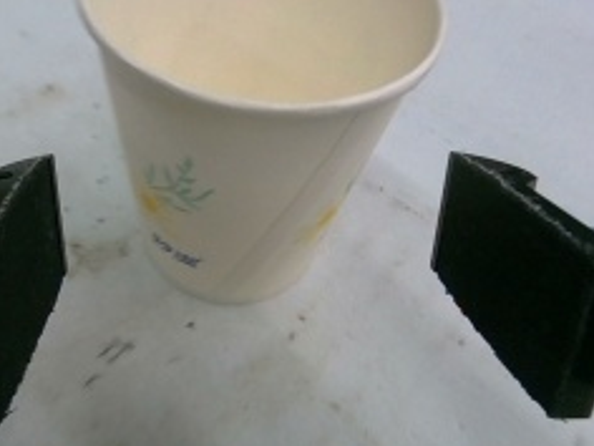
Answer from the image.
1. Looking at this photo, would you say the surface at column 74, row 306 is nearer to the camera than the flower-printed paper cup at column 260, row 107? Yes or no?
No
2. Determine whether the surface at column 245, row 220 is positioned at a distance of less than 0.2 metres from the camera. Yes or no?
Yes
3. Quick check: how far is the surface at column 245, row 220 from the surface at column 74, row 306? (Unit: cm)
6.1 centimetres
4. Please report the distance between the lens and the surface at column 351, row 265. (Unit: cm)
16.8 centimetres
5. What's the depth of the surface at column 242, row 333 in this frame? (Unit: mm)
147 millimetres
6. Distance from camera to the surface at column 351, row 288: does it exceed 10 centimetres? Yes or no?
Yes
